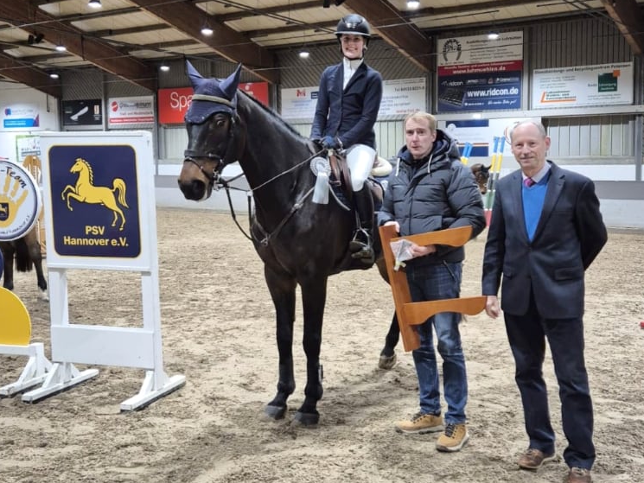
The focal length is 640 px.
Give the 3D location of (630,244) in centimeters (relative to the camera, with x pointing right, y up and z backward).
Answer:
(560, -5, -1150)

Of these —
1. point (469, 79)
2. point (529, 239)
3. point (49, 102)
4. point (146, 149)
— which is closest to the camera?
point (529, 239)

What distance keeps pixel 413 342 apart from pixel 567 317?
2.62 ft

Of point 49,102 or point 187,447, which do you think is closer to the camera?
point 187,447

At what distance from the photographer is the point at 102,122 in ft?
78.7

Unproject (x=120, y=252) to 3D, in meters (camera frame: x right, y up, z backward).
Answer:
(-1.24, -0.07, -3.97)

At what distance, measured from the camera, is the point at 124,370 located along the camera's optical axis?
4.65m

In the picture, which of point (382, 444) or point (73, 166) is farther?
point (73, 166)

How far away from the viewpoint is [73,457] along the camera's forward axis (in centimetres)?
318

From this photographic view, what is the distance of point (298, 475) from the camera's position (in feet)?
9.58

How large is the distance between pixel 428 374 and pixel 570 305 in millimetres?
961

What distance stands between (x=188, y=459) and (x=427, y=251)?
1.53m

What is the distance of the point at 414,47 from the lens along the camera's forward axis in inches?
659

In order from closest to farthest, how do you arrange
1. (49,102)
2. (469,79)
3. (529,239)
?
(529,239) < (469,79) < (49,102)

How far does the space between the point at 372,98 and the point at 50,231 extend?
2.20m

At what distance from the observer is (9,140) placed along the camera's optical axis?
2596 cm

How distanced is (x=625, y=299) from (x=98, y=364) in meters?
5.41

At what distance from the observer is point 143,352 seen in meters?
4.03

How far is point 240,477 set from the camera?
9.58 feet

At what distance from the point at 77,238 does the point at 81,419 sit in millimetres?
1109

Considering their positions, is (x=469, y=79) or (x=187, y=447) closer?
(x=187, y=447)

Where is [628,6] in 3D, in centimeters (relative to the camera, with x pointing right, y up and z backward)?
(653, 501, -1351)

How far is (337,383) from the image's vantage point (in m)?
4.33
